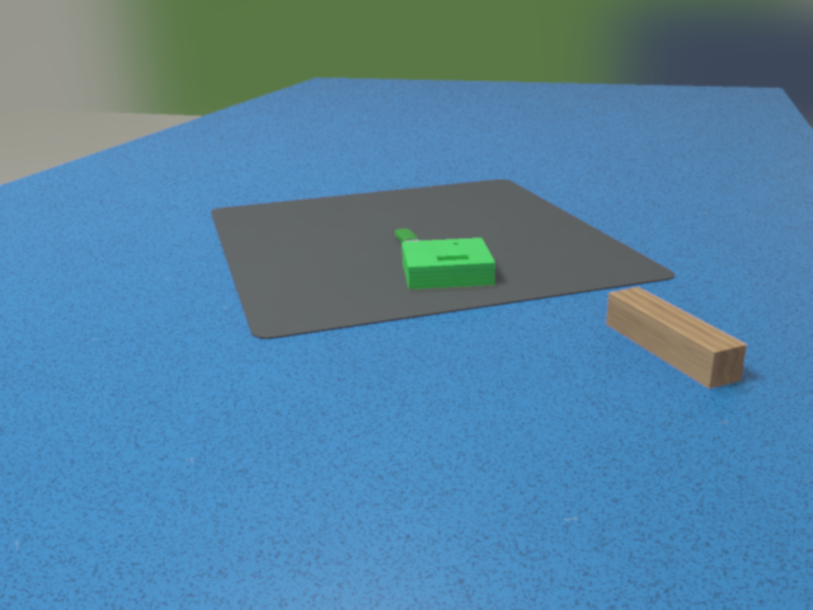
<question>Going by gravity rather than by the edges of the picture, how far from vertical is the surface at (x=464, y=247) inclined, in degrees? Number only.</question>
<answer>90</answer>
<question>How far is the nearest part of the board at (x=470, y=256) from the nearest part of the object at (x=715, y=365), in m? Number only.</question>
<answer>0.095</answer>
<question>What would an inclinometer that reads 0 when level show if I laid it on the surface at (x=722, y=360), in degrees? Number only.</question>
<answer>90</answer>
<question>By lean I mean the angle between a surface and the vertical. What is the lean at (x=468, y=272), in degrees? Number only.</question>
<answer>0</answer>
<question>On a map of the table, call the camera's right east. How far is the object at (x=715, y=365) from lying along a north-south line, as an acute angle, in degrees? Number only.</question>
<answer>22</answer>
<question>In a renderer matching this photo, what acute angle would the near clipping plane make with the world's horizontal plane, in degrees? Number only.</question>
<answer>67</answer>
